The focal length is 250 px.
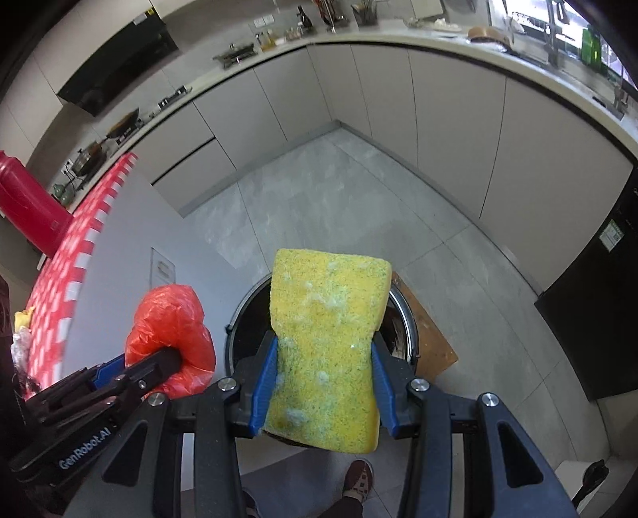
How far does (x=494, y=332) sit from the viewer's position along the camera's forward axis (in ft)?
2.528

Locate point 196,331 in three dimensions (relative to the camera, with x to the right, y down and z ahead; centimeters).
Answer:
(-7.9, 3.6, 13.8)

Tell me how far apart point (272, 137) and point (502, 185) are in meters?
1.537

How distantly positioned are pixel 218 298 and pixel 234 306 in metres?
0.091

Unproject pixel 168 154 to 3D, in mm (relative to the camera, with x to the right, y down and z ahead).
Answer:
(-1038, -827, 1289)

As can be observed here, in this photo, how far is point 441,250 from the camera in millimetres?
1007

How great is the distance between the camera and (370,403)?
0.095m

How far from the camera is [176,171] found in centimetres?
142.1

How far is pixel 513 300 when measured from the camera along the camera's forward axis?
796 mm

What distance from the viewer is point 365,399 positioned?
0.096 m

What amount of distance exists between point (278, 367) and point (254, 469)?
0.391 metres

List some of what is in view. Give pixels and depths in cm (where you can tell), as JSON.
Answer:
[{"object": "red bag", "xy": [172, 334], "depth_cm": 12.7}, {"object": "yellow sponge", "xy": [327, 342], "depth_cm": 10.7}, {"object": "brown board", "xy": [431, 342], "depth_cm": 45.7}, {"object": "red flask", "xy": [24, 207]}]

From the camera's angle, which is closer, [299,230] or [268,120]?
[299,230]

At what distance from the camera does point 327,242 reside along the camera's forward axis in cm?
120.4

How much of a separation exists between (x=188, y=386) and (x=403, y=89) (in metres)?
1.205

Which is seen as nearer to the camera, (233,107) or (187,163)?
(233,107)

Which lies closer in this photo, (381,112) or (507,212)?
(507,212)

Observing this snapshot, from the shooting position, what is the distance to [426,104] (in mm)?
758
